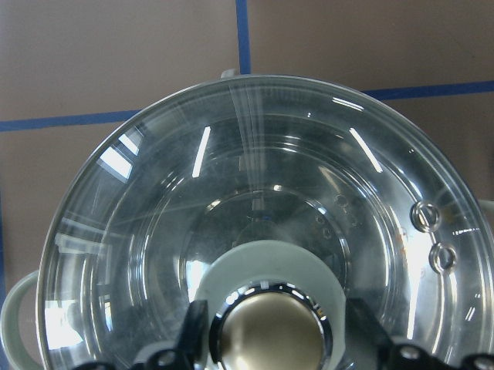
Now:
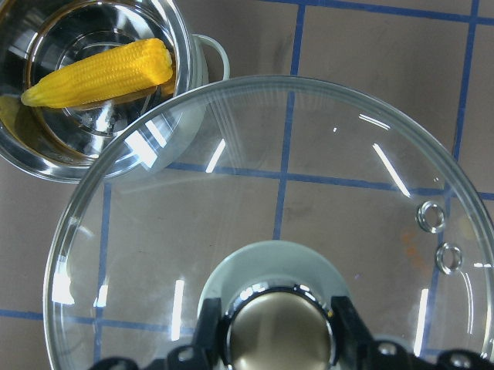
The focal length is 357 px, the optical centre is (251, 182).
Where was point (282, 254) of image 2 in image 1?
moved
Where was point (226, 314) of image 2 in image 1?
moved
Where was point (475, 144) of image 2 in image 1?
out of view
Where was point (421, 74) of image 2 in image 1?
out of view
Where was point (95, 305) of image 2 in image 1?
out of view
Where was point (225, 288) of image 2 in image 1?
moved
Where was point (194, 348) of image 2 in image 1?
on the gripper
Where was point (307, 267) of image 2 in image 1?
moved
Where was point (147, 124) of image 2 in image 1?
moved
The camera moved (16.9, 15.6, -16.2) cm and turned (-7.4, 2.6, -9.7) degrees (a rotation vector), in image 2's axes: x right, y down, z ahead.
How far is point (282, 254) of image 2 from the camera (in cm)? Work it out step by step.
In image 1: it moved, so can't triangulate
Estimated depth ≈ 15.7 cm
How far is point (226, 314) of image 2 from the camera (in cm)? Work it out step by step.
In image 1: it moved, so can't triangulate
Estimated depth ≈ 14.0 cm
